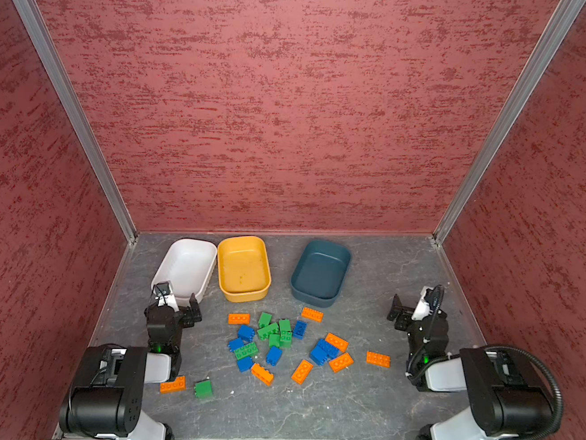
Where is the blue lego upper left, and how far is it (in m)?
(245, 332), 0.959 m
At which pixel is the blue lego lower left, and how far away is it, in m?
(243, 365), 0.909 m
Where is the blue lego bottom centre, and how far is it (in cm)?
(273, 355), 93.1 cm
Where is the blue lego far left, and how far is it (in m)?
(235, 344), 0.940 m
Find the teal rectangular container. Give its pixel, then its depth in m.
(317, 275), 1.135 m
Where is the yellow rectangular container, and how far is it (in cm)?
(243, 275), 110.6 cm
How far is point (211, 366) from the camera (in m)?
0.911
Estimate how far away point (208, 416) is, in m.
0.824
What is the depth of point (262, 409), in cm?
83.7
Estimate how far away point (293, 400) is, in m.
0.853
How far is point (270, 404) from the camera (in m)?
0.847
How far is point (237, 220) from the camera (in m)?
1.227
